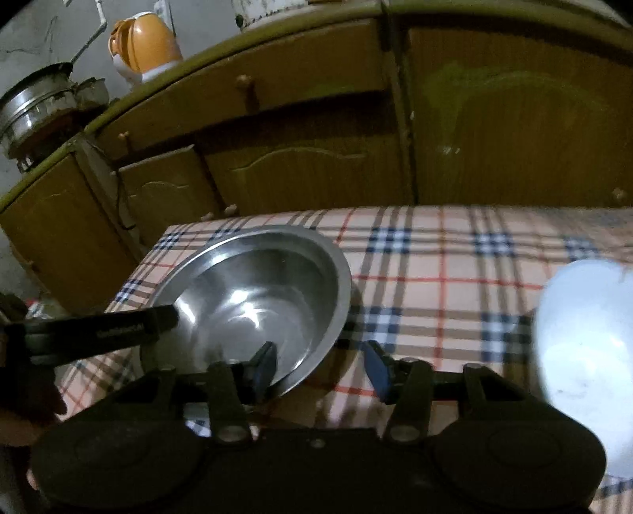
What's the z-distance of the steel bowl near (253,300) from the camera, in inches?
9.4 inches

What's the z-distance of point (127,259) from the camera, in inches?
30.6 inches

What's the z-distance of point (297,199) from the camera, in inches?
19.7 inches

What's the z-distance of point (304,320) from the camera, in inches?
8.1 inches

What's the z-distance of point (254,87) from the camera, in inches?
13.8 inches

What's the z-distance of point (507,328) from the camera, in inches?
6.8 inches

